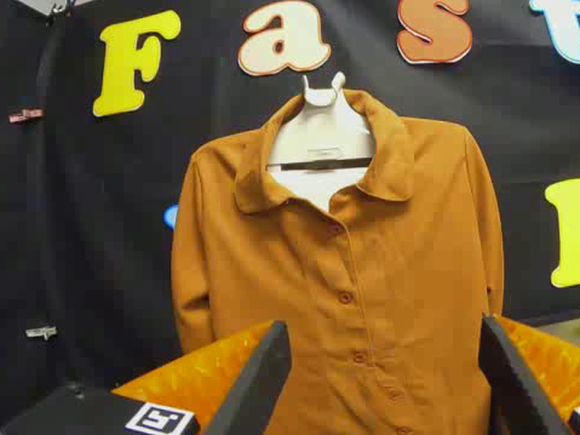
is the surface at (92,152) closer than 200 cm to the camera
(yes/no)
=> Yes.
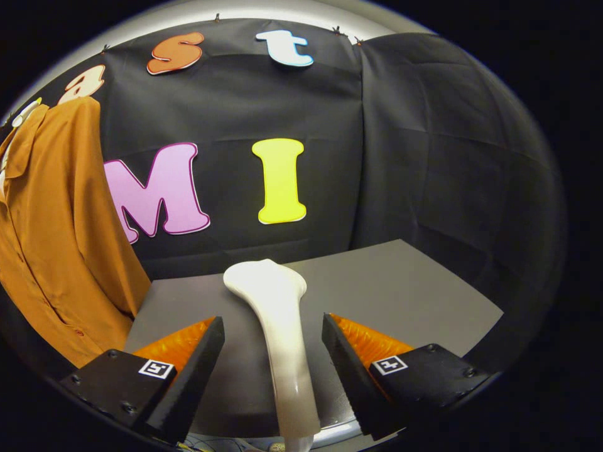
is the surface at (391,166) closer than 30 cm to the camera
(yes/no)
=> No.
